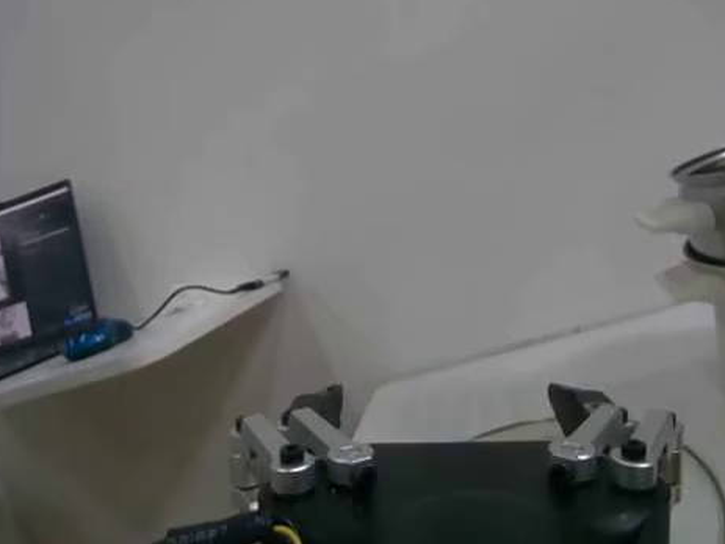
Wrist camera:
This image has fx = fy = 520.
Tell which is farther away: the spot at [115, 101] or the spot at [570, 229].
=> The spot at [115, 101]
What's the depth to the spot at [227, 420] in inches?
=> 35.4 inches
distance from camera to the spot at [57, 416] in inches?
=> 38.2 inches
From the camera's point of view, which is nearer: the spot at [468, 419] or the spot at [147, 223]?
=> The spot at [468, 419]
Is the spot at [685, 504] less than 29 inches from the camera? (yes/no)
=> Yes
